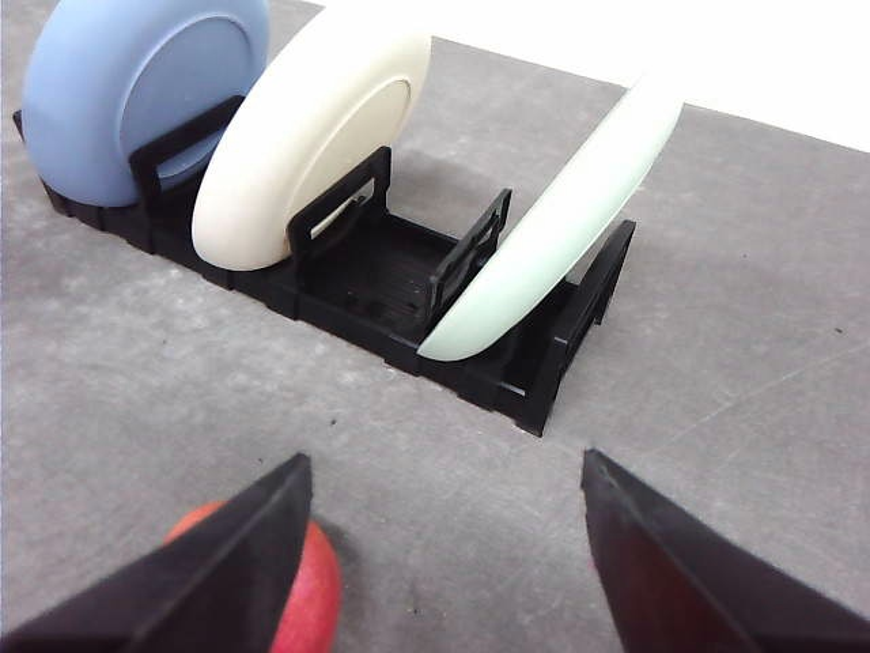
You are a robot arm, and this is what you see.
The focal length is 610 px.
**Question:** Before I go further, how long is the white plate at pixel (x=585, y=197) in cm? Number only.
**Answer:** 15.2

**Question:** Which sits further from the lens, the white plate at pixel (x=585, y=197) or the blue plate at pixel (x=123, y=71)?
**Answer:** blue plate

